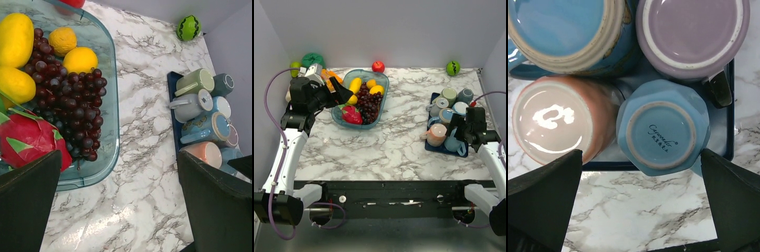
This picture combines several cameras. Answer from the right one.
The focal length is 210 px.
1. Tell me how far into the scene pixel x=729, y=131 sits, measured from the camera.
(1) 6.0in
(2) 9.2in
2
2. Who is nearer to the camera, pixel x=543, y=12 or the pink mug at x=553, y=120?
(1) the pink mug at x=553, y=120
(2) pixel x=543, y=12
2
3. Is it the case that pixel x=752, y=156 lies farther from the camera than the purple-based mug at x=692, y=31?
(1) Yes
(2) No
1
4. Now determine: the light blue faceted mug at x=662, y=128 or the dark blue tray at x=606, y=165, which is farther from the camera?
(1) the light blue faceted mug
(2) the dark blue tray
2
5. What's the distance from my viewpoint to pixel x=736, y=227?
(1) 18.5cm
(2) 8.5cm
2
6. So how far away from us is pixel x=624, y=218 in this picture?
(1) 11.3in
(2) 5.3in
1
